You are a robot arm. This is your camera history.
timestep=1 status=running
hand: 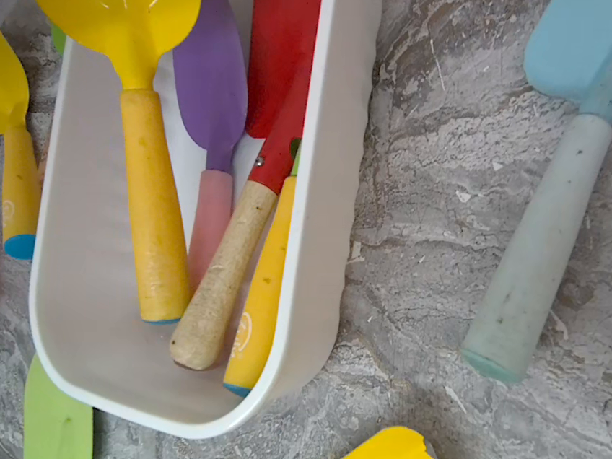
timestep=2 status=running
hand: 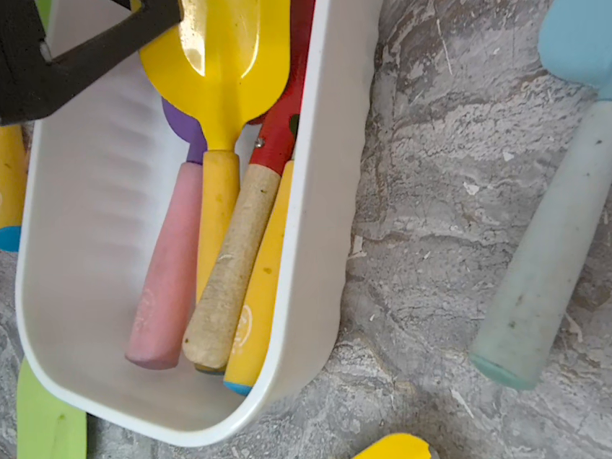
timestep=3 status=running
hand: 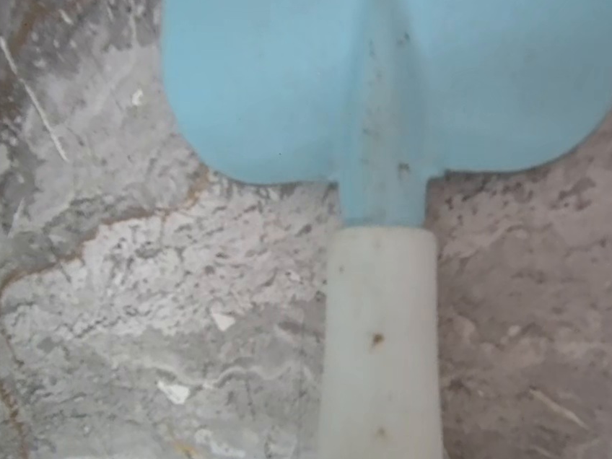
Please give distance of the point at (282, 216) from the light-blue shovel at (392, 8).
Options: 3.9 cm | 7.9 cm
3.9 cm
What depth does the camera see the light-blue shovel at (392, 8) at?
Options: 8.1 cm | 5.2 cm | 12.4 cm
8.1 cm
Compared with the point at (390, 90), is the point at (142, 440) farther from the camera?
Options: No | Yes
Yes
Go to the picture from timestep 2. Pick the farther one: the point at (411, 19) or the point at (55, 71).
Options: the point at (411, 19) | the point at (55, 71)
the point at (411, 19)
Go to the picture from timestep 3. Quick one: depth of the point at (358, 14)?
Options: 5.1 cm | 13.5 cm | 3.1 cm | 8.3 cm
8.3 cm
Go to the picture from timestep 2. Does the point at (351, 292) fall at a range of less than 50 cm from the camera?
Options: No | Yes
Yes
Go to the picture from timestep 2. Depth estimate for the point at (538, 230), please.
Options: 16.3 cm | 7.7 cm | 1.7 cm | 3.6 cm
16.3 cm
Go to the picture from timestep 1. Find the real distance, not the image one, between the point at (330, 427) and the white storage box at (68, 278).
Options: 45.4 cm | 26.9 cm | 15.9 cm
15.9 cm
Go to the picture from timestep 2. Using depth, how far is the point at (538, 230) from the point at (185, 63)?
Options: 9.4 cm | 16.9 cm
16.9 cm
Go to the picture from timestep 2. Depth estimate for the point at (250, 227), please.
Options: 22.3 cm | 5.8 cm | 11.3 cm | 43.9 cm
22.3 cm
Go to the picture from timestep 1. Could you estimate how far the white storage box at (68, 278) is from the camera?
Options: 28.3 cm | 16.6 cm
28.3 cm
